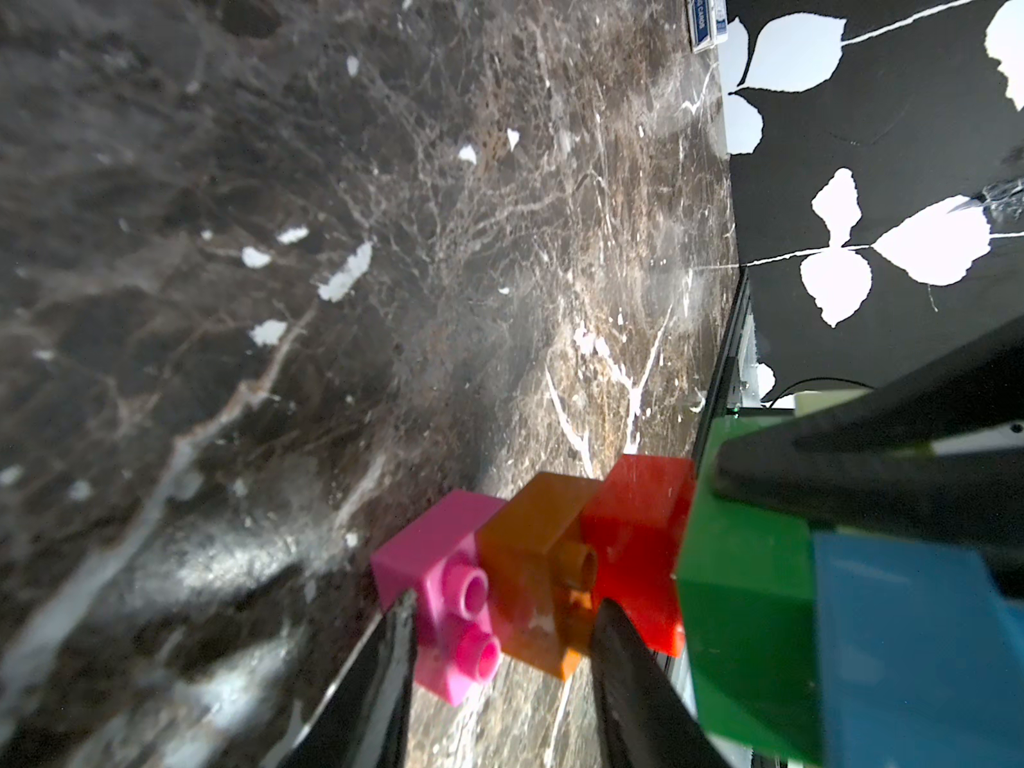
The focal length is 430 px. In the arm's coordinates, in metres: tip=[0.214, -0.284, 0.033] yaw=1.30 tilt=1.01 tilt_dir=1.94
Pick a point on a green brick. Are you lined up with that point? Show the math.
Green brick: at (745, 582)
Going straight down, the gripper lands at: (493, 618)
Error right in the image ≈ -0.001 m
Error up in the image ≈ 0.019 m
Image right, in the arm's axes = (cos(yaw), sin(yaw)) = (cos(1.30), sin(1.30)) = (0.267, 0.964)
Image up, in the arm's axes = (-sin(yaw), cos(yaw)) = (-0.964, 0.267)
Move = error right × image right + error up × image up = -0.001 × (0.267, 0.964) + 0.019 × (-0.964, 0.267) = (-0.019, 0.004) m
Goal = tip + move = (0.214, -0.284) + (-0.019, 0.004) = (0.195, -0.280) m
Distance to move = √((-0.019)² + 0.004²) = 0.019 m
Lined up (within 0.02 m)? 0.019 < 0.02, so yes
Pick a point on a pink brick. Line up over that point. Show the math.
Pink brick: at (428, 558)
Going straight down, the gripper lands at: (493, 618)
Error right in the image ≈ -0.011 m
Error up in the image ≈ 0.014 m
Image right, in the arm's axes = (cos(yaw), sin(yaw)) = (cos(1.30), sin(1.30)) = (0.267, 0.964)
Image up, in the arm's axes = (-sin(yaw), cos(yaw)) = (-0.964, 0.267)
Move = error right × image right + error up × image up = -0.011 × (0.267, 0.964) + 0.014 × (-0.964, 0.267) = (-0.016, -0.007) m
Goal = tip + move = (0.214, -0.284) + (-0.016, -0.007) = (0.198, -0.291) m
Distance to move = √((-0.016)² + (-0.007)²) = 0.017 m
Lined up already (within 0.02 m)? 0.017 < 0.02, so yes
